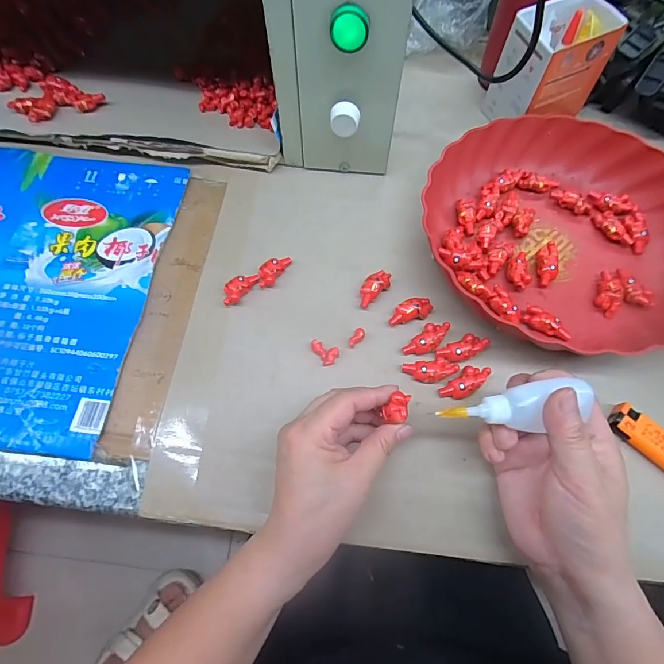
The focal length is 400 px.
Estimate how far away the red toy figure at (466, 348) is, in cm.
33.3
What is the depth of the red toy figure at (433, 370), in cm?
32.3
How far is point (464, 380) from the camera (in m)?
0.314
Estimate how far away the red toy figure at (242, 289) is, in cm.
35.5
